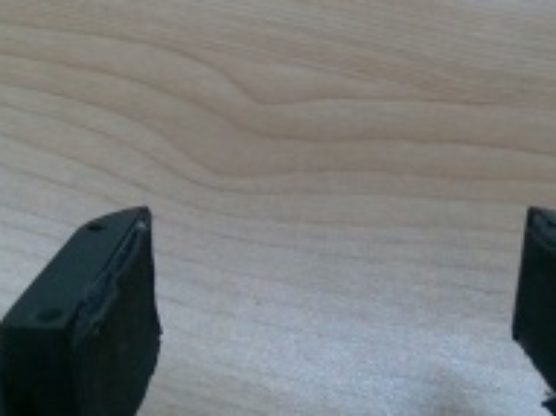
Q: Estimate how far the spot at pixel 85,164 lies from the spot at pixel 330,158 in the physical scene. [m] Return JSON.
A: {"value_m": 0.063}
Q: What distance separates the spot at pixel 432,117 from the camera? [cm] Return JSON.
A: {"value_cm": 16.5}
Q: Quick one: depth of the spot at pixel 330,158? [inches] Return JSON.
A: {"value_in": 6.3}
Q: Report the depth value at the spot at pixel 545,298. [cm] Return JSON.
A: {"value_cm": 8.3}
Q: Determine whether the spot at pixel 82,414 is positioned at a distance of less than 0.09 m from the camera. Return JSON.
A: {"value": true}
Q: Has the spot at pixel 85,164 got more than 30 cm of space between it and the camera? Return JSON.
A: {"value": false}
